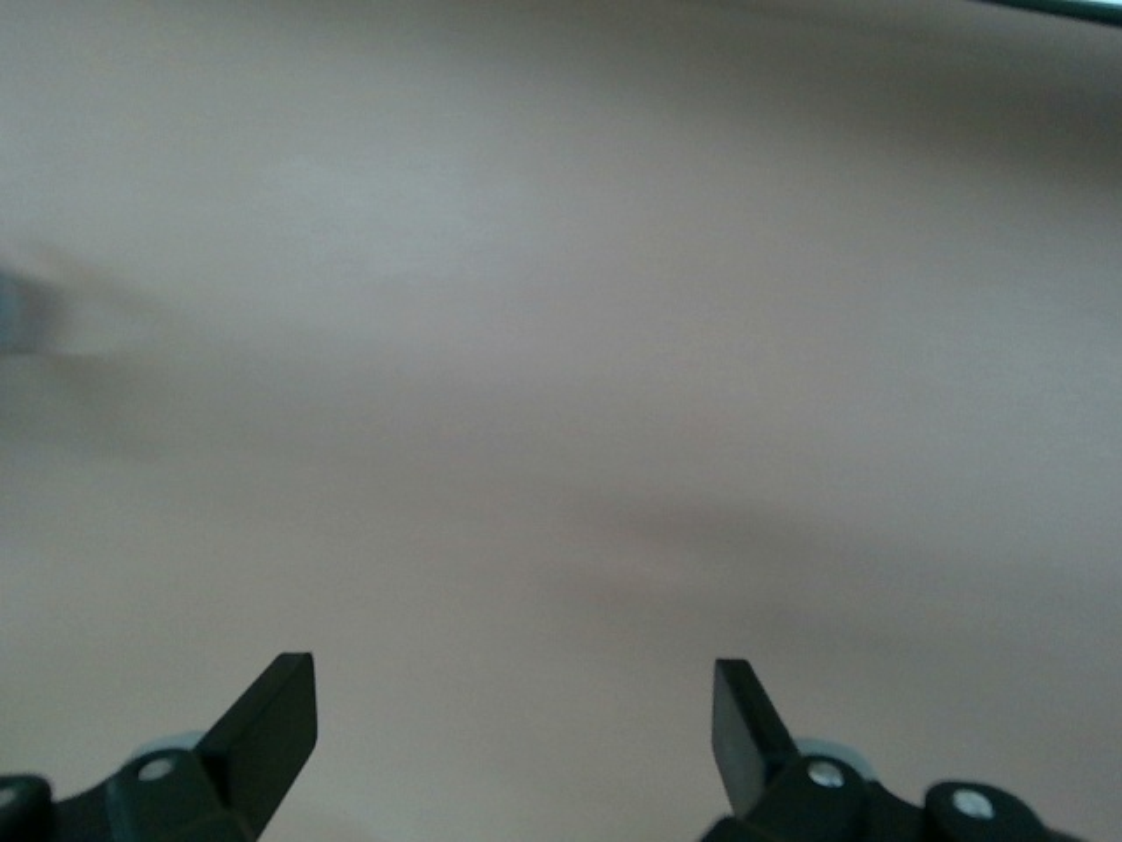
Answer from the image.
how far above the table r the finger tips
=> Approx. 38.3 centimetres.
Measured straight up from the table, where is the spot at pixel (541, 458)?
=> Approx. 0.0 centimetres.
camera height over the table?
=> Approx. 53.8 centimetres.
